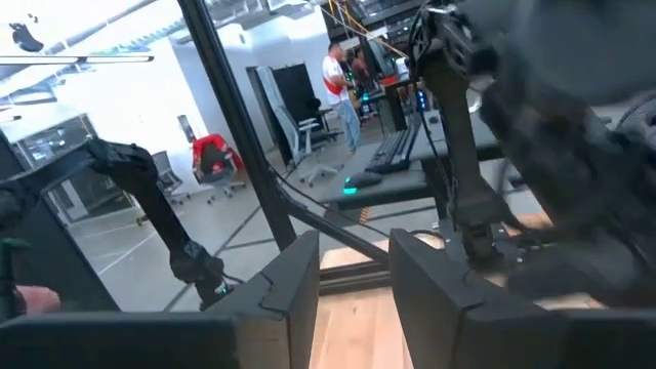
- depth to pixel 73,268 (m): 2.065
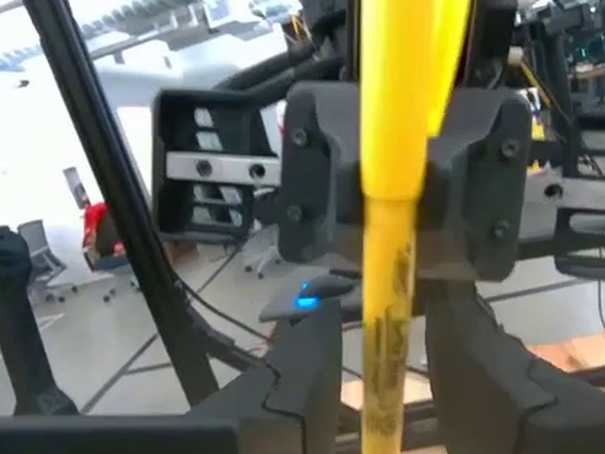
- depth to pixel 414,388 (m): 0.711
